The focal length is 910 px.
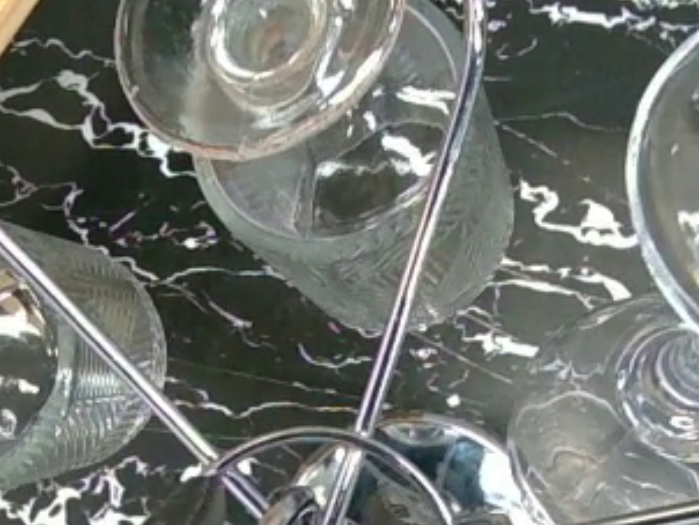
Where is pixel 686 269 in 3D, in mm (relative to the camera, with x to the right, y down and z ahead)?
(51, 1, 141)

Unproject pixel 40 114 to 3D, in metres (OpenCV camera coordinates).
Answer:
(-0.188, -0.089, 0.556)

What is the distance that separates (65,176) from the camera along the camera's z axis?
1.781 feet

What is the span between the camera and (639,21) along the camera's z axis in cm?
52.5

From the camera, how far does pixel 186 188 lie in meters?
0.53

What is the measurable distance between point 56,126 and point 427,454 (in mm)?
296

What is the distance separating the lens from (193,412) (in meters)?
0.49

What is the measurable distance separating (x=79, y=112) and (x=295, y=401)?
0.22m

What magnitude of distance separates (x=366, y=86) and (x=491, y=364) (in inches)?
13.32

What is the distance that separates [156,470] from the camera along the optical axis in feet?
1.60

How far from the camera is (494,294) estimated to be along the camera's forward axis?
49.2 centimetres

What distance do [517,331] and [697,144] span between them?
1.131ft

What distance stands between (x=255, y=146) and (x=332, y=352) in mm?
337

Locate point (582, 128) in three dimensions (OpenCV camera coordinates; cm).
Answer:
(12.6, -7.1, 51.3)

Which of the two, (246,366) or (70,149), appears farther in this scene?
(70,149)

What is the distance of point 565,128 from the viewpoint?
0.51 meters

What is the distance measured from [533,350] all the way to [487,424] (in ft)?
0.15

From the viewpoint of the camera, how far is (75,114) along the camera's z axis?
0.55 metres

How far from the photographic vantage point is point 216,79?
0.564 ft
